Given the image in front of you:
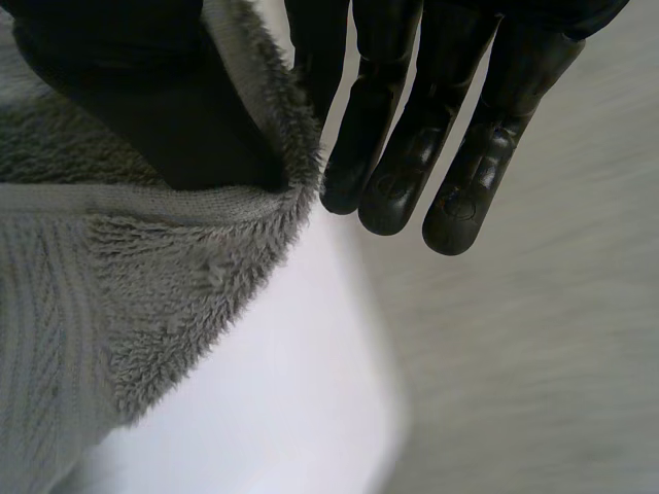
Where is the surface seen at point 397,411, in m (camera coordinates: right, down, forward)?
(0.115, 0.267, 0.645)

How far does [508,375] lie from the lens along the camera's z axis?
60.0cm

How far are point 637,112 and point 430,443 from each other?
1.854ft

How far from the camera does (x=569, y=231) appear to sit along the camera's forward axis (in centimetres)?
53.0

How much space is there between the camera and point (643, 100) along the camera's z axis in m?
0.471

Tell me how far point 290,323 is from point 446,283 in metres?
0.258

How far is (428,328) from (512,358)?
4.98 inches

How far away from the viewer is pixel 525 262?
56.2 cm

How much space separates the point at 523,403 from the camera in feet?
1.954

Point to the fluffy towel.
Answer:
(155, 279)

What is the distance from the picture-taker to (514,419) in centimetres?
60.6

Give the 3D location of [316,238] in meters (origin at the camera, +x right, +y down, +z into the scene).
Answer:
(-0.013, -0.008, 0.582)

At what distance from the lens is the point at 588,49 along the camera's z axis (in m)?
0.486

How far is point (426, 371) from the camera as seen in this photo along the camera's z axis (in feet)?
2.165

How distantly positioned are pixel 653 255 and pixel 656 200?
6.8 centimetres

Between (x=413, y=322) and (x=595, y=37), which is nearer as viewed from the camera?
(x=595, y=37)
